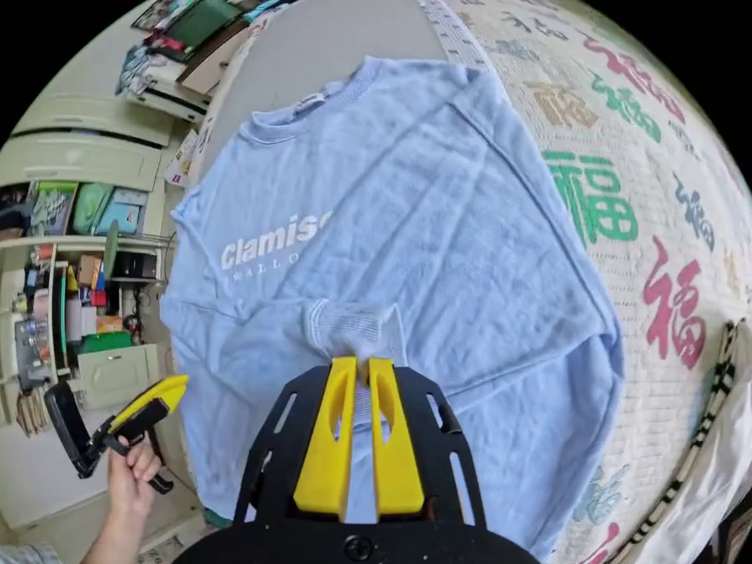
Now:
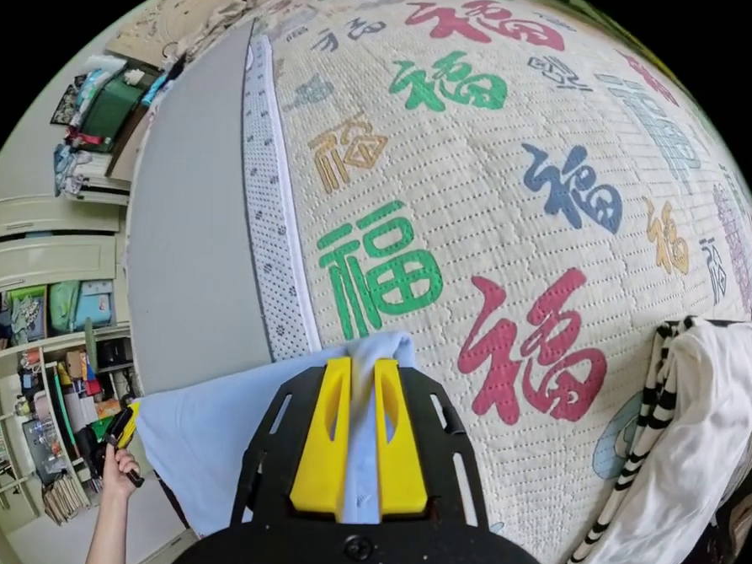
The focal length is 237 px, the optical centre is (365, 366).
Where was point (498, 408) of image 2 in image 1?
[659, 341]
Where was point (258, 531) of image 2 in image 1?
on the gripper
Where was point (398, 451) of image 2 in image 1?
moved
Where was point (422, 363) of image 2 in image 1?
[621, 284]
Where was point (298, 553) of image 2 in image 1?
on the gripper
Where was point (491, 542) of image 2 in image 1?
on the gripper
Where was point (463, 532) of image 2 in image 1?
on the gripper
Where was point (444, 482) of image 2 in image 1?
on the gripper
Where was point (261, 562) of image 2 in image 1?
on the gripper
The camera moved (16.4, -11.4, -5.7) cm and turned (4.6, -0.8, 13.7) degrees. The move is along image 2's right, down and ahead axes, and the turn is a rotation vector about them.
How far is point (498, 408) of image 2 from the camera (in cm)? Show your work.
Same point in image 1: (659, 341)
Lens distortion: too large to triangulate
Estimated depth ~ 17.0 cm
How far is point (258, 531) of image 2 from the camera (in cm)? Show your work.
Same point in image 1: it moves with the camera, so can't triangulate
Estimated depth ~ 4.6 cm
